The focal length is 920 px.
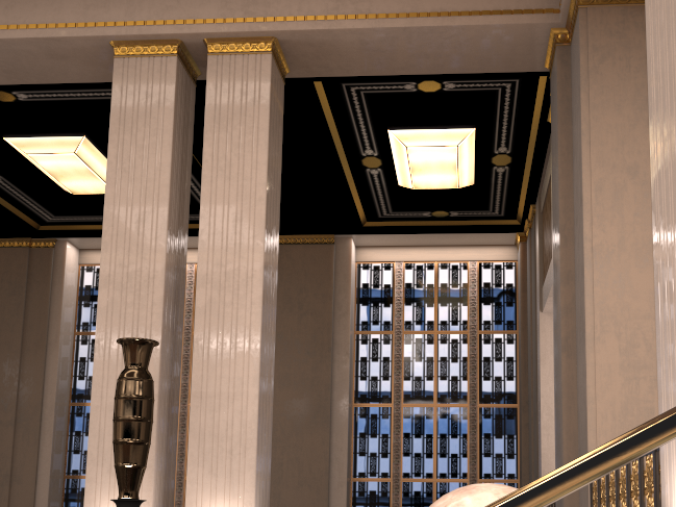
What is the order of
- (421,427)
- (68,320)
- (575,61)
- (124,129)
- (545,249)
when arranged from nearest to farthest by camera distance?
(575,61), (124,129), (545,249), (421,427), (68,320)

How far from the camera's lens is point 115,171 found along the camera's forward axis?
1009cm

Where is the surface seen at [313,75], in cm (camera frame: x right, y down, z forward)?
(-28, -203, 1102)

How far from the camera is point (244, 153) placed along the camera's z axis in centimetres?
995

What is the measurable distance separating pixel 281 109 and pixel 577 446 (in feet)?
16.4

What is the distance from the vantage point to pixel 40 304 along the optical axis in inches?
673

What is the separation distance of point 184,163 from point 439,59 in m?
3.05

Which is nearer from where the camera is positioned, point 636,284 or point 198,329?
point 636,284

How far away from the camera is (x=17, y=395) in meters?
16.6

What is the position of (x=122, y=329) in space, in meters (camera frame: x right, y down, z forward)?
(-2.21, 0.79, 9.56)

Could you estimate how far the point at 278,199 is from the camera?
10.4m

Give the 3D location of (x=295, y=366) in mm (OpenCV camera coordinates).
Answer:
(-751, 1989, 16063)

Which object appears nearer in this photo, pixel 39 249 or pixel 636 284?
pixel 636 284

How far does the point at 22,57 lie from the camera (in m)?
10.9

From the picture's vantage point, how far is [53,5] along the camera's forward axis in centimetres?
1056

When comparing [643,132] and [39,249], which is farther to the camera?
[39,249]

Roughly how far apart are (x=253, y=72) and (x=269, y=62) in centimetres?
19

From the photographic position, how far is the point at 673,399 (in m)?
3.79

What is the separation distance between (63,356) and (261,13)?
912cm

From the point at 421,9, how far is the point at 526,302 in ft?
23.5

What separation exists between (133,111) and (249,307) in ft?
8.33

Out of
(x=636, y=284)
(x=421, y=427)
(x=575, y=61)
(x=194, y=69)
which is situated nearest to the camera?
(x=636, y=284)

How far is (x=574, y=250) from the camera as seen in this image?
30.0 feet
